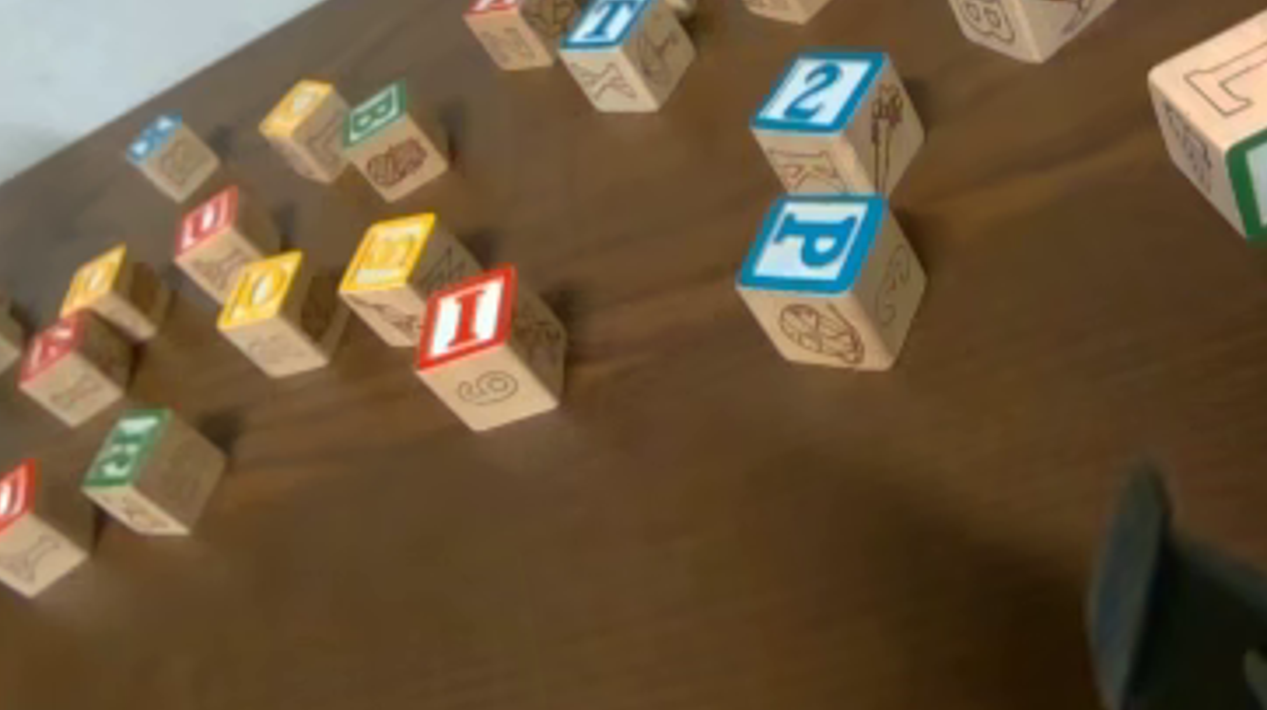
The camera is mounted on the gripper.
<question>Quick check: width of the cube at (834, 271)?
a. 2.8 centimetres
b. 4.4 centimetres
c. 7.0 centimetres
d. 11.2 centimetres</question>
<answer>b</answer>
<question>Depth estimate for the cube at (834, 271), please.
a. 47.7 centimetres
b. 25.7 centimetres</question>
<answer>b</answer>
